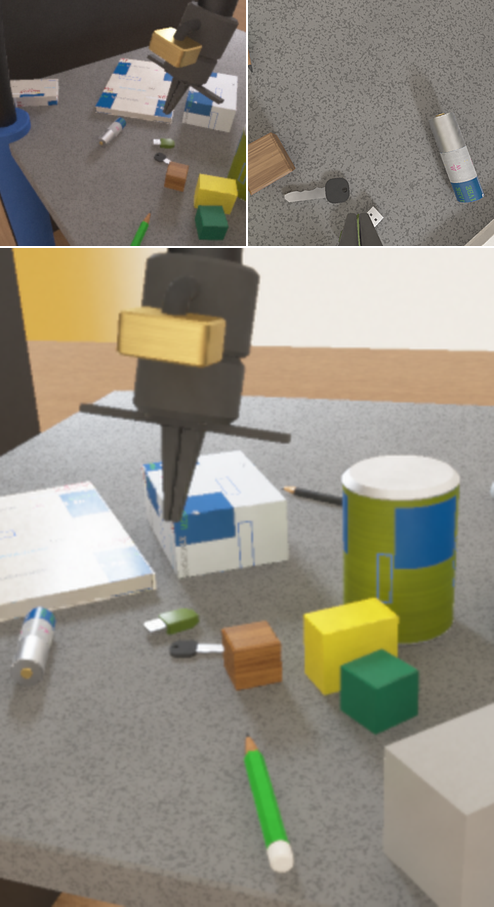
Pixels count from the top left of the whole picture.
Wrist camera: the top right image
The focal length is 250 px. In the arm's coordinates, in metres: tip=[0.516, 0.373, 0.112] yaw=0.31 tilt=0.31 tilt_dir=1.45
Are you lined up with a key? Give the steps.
Key: pixel (326, 192)
Spot straight below the gripper: (337, 191)
Gap right in the picture ≈ -0.009 m
Gap up in the picture ≈ 0.000 m
Picture right, in the arm's axes = (cos(yaw), sin(yaw)) = (cos(0.31), sin(0.31)) = (0.952, 0.305)
Picture up, in the arm's axes = (-sin(yaw), cos(yaw)) = (-0.305, 0.952)
Move = gap right × picture right + gap up × picture up = -0.009 × (0.952, 0.305) + 0.000 × (-0.305, 0.952) = (-0.009, -0.003) m
New position = tip + move = (0.516, 0.373) + (-0.009, -0.003) = (0.507, 0.370) m
Length of the move = √((-0.009)² + (-0.003)²) = 0.009 m
Lined up (within 0.02 m)? 0.009 < 0.02, so yes
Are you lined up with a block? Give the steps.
Block: pixel (262, 162)
Spot straight below the gripper: (337, 191)
Gap right in the picture ≈ -0.052 m
Gap up in the picture ≈ 0.024 m
Picture right, in the arm's axes = (cos(yaw), sin(yaw)) = (cos(0.31), sin(0.31)) = (0.952, 0.305)
Picture up, in the arm's axes = (-sin(yaw), cos(yaw)) = (-0.305, 0.952)
Move = gap right × picture right + gap up × picture up = -0.052 × (0.952, 0.305) + 0.024 × (-0.305, 0.952) = (-0.057, 0.007) m
New position = tip + move = (0.516, 0.373) + (-0.057, 0.007) = (0.459, 0.380) m
Length of the move = √((-0.057)² + 0.007²) = 0.057 m
Lined up (within 0.02 m)? 0.057 ≥ 0.02, so no
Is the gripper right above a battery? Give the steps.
Battery: pixel (456, 158)
Spot straight below the gripper: (337, 191)
Gap right in the picture ≈ 0.091 m
Gap up in the picture ≈ 0.023 m
Picture right, in the arm's axes = (cos(yaw), sin(yaw)) = (cos(0.31), sin(0.31)) = (0.952, 0.305)
Picture up, in the arm's axes = (-sin(yaw), cos(yaw)) = (-0.305, 0.952)
Move = gap right × picture right + gap up × picture up = 0.091 × (0.952, 0.305) + 0.023 × (-0.305, 0.952) = (0.080, 0.050) m
New position = tip + move = (0.516, 0.373) + (0.080, 0.050) = (0.596, 0.423) m
Length of the move = √(0.080² + 0.050²) = 0.094 m
Lined up (within 0.02 m)? 0.094 ≥ 0.02, so no
